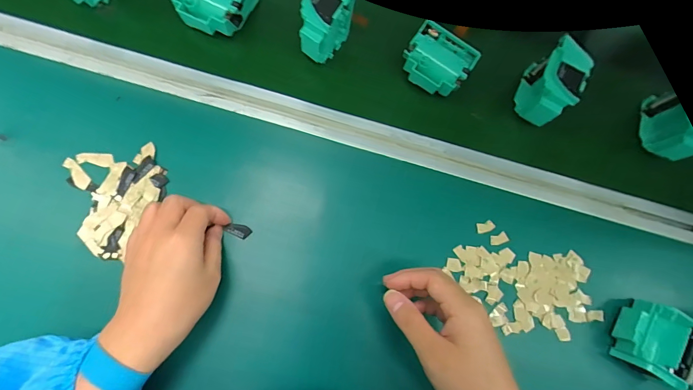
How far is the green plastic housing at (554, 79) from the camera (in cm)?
40.5
